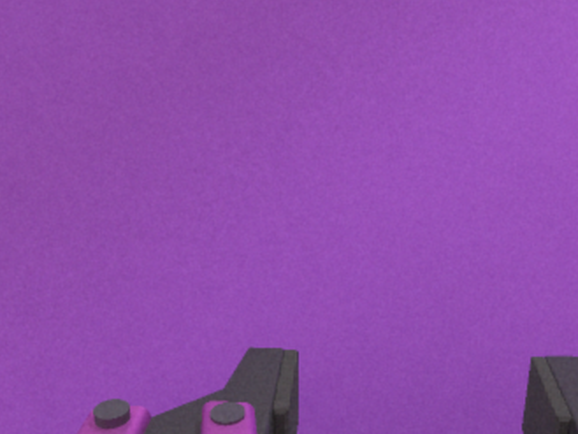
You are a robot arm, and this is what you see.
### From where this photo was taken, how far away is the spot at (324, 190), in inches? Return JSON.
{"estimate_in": 6.0}

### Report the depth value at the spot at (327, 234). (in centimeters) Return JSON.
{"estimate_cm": 14.8}

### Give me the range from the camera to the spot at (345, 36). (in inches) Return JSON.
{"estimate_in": 6.6}

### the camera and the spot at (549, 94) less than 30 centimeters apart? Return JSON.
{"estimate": true}

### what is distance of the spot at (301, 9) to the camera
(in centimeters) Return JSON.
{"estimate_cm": 17.0}

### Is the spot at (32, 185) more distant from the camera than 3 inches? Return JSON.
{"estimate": true}

